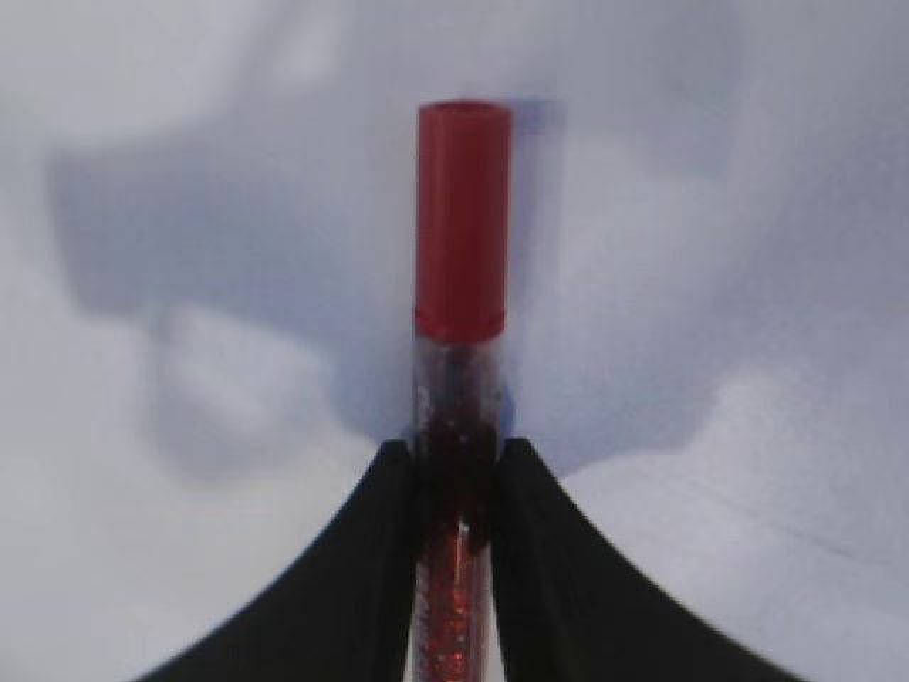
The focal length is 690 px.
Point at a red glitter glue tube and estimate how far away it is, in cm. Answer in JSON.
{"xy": [465, 135], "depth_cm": 8.9}
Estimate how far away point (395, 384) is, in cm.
11.9
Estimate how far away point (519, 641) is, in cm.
9.4
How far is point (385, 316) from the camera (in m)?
0.113
